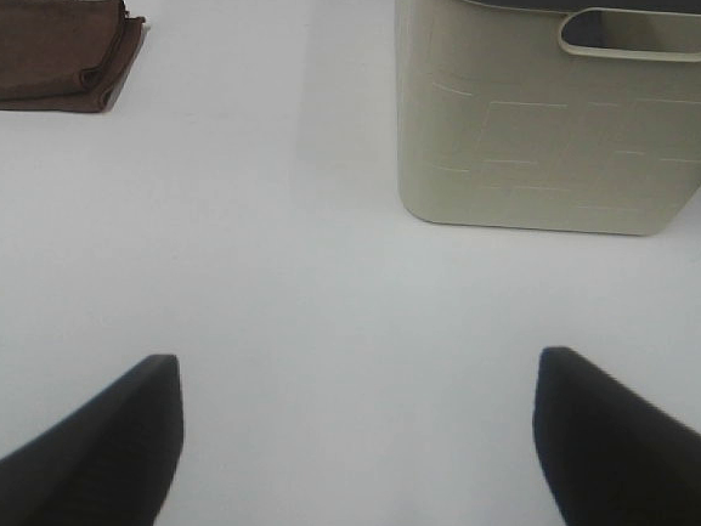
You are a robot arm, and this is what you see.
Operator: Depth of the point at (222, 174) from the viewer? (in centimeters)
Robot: 49.1 centimeters.
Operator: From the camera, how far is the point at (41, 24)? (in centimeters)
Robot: 57.5 centimeters.
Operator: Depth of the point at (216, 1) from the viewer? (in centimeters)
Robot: 64.2 centimeters.
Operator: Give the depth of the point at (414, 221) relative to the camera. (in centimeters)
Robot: 47.0 centimeters.
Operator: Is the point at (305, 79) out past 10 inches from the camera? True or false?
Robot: True.
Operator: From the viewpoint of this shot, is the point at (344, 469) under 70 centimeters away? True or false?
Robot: True.
